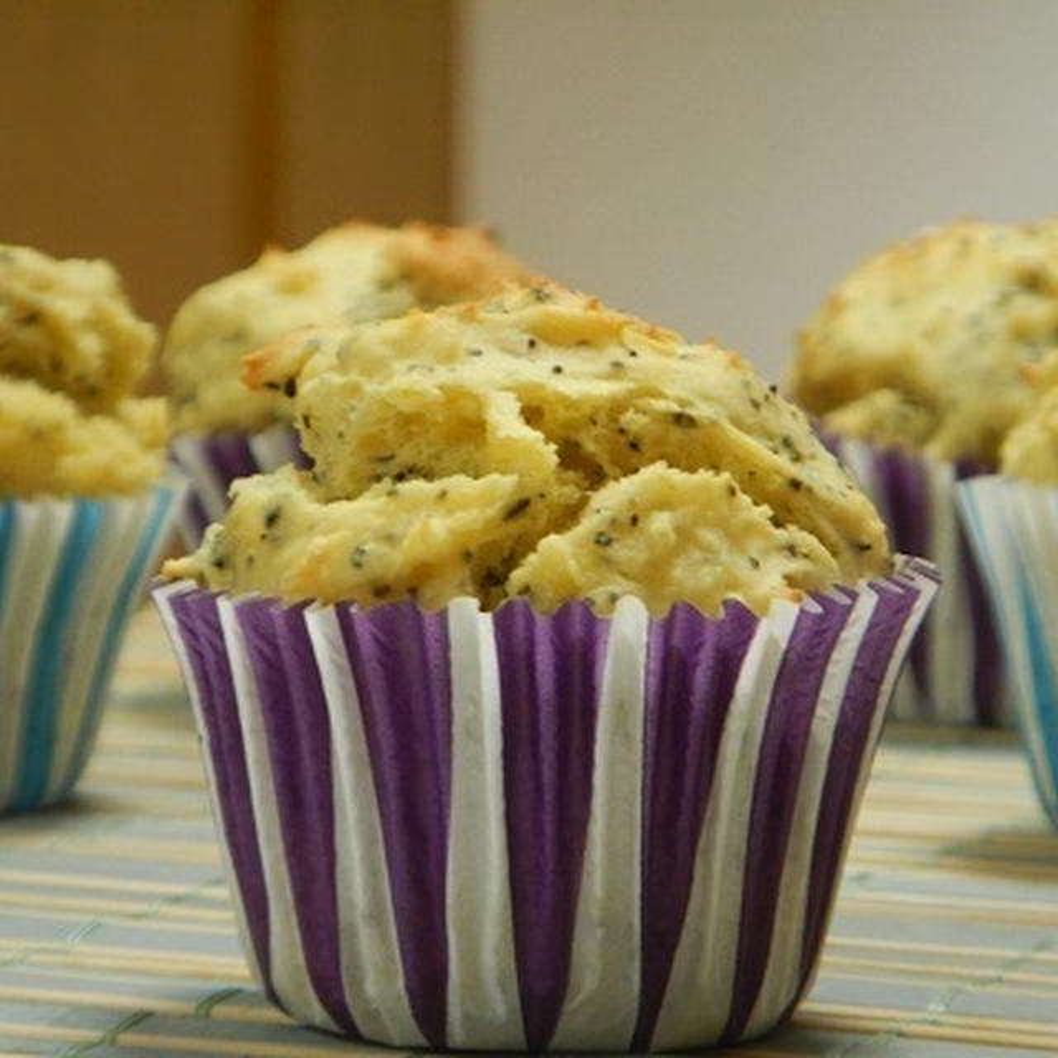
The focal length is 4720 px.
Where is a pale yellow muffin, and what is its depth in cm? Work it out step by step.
Pixel: (538, 470)
Edges: (240, 485), (870, 505)
Apparent size = sqrt((870 - 240)**2 + (505 - 485)**2) = 630 px
Actual size ~ 5.6 cm
Depth = focal length * actual size / apparent size = 4720 * 5.6 / 630 = 42.0 cm
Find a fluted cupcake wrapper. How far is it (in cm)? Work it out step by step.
Pixel: (538, 805)
Edges: (220, 819), (855, 799)
Apparent size = sqrt((855 - 220)**2 + (819 - 799)**2) = 635 px
Actual size ~ 5.4 cm
Depth = focal length * actual size / apparent size = 4720 * 5.4 / 635 = 40.1 cm
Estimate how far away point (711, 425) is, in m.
0.42
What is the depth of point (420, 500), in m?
0.41
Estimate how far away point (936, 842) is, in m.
0.51
